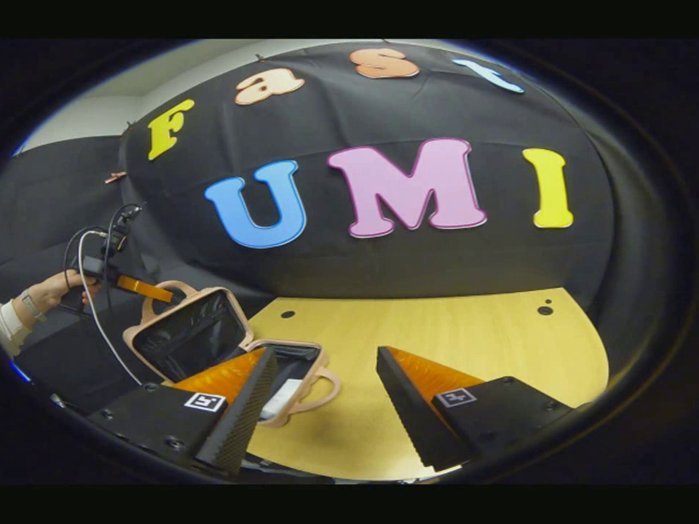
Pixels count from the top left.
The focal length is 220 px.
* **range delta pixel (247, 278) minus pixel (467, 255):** 20.4 cm
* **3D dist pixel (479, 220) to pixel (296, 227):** 53.1 cm
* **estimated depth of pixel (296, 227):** 63.6 cm
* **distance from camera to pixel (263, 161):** 54.1 cm
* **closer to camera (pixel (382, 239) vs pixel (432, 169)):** pixel (432, 169)
